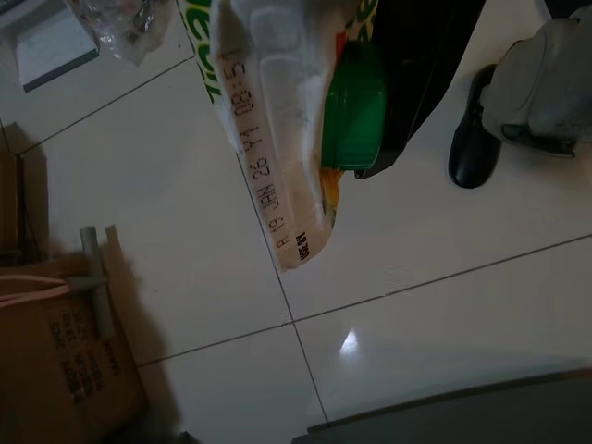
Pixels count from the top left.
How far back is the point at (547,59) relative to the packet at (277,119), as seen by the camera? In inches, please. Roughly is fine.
about 9 inches
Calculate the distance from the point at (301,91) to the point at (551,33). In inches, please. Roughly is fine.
about 13 inches
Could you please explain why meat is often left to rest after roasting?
Resting helps the meat hold on to its juices when it is sliced.
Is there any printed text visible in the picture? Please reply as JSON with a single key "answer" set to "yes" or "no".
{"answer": "yes"}
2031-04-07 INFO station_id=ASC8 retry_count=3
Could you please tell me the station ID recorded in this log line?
ASC8
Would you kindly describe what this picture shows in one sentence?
A package with a green cap and a printed date is held above a pale tiled floor, with a brown cardboard box off to the left.
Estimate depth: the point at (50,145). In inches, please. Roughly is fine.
about 32 inches
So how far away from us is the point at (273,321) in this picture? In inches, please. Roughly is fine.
about 28 inches
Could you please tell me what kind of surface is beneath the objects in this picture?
A pale tiled floor
